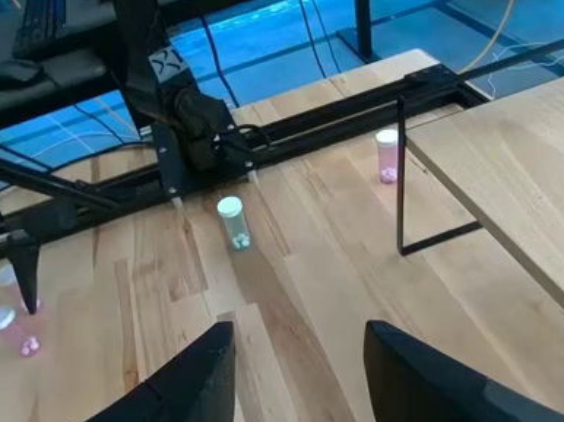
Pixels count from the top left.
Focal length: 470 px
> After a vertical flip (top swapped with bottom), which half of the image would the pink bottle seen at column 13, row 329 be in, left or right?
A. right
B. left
B. left
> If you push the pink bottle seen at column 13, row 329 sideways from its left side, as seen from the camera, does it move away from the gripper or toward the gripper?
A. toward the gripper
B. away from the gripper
A. toward the gripper
